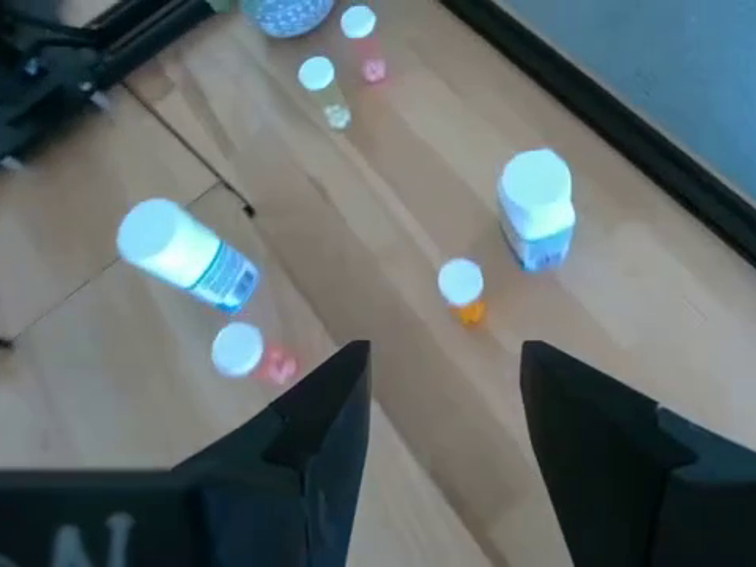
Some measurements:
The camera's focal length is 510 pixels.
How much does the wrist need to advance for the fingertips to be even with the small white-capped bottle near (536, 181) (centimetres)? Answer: 19.9 cm
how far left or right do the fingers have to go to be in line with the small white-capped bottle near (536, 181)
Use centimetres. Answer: right: 6.7 cm
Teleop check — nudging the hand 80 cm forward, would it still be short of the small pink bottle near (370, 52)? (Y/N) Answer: N
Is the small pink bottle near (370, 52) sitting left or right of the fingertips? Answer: left
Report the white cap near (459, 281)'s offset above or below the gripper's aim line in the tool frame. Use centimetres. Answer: down: 5.3 cm
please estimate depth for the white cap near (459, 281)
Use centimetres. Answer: 30.8 cm
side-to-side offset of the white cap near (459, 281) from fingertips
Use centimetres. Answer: right: 2.4 cm
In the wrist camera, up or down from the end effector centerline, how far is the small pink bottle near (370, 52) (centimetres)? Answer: up: 8.5 cm
